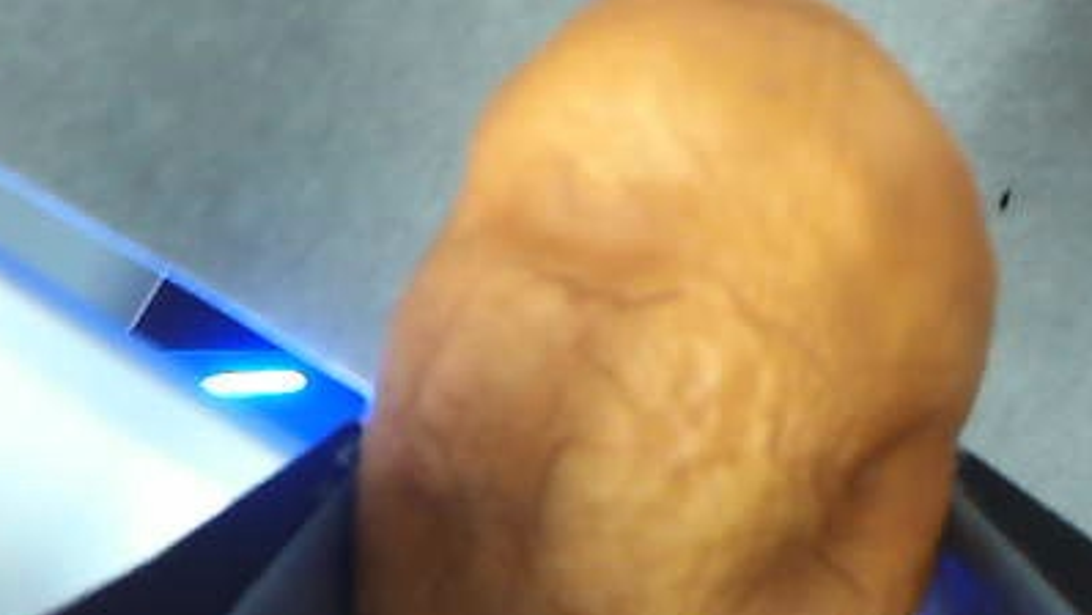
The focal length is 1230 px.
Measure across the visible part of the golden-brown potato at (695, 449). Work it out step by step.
Real size ≈ 5.1 cm
Edge pixels: (382, 368), (947, 515)
Size in the image = sqrt((947 - 382)^2 + (515 - 368)^2) = 584 px
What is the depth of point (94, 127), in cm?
35.2
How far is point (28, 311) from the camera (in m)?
0.354
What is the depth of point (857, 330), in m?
0.096
